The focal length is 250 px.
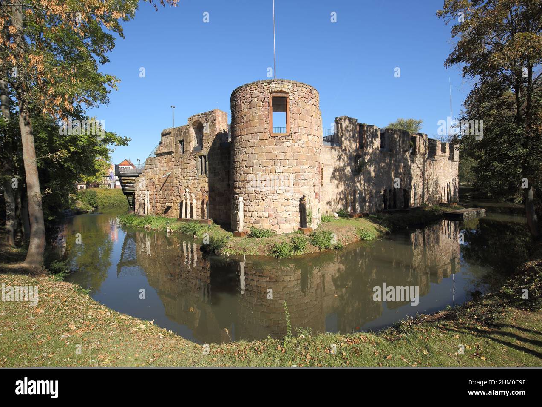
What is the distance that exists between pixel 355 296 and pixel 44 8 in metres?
11.7

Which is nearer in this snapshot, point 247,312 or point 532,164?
point 247,312

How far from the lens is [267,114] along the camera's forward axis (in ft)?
40.6

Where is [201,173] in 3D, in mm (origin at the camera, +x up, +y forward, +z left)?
(2200, 18795, 5163)

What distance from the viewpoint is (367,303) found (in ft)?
22.8

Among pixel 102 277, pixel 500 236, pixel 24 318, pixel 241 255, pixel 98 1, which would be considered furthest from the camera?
pixel 500 236

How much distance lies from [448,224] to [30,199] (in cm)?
2407

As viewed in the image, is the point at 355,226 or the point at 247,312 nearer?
the point at 247,312

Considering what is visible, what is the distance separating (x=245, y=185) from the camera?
12.9m

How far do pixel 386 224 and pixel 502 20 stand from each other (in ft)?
36.5

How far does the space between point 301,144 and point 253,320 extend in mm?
8778

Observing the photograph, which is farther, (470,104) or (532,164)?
(470,104)

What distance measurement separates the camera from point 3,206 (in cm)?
1385

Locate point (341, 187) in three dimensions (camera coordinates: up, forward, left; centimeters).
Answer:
(120, 1847, -514)

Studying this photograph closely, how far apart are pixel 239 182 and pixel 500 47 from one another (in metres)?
12.6

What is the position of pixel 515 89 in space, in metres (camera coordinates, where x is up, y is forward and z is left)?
(4.88, 10.92, -10.44)

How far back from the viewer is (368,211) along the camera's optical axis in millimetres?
20290

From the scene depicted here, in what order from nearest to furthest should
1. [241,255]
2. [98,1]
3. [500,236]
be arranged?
[98,1] → [241,255] → [500,236]

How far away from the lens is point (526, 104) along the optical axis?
10599 mm

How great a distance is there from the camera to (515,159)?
10161 mm

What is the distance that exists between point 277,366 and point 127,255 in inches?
421

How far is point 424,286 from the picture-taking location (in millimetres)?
7954
